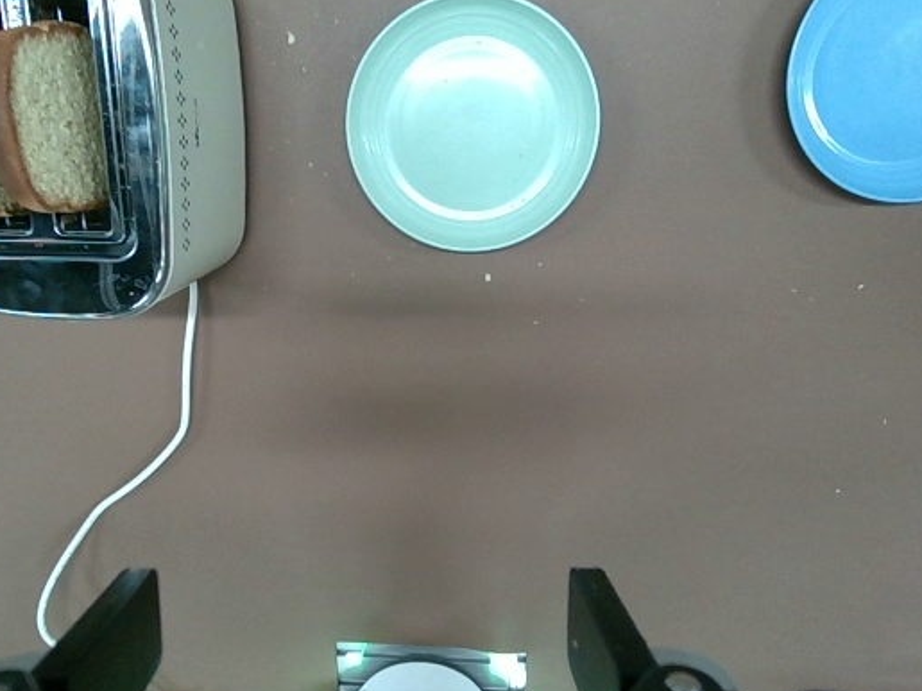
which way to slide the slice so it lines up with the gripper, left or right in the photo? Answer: right
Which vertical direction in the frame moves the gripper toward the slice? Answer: up
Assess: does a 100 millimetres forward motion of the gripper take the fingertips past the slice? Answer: no
